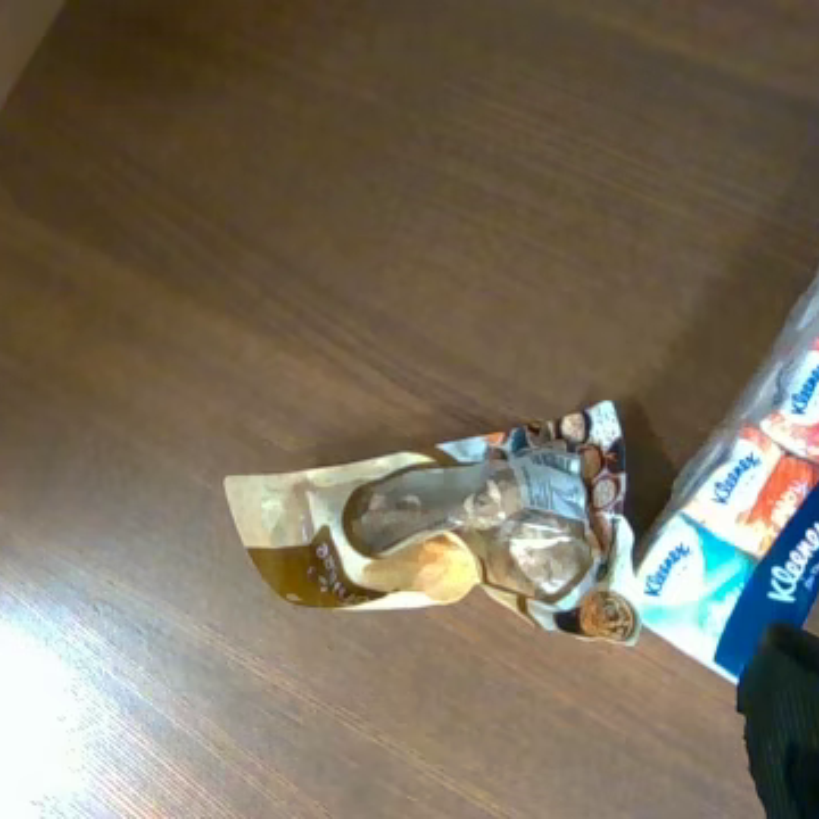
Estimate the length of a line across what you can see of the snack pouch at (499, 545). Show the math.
Real span ≈ 18.0 cm
Edge pixels: (273, 591), (623, 521)
Apparent span = √((623 − 273)² + (591 − 521)²) = 357 px
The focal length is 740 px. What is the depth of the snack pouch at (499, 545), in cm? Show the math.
Distance = focal length × real span ÷ apparent span = 740 × 18.0 ÷ 357 = 37.3 cm
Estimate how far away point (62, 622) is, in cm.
45.9
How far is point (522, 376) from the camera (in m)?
0.436
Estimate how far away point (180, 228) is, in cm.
50.3
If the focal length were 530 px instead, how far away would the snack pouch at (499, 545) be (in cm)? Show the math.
Distance = focal length × real span ÷ apparent span = 530 × 18.0 ÷ 357 = 26.7 cm
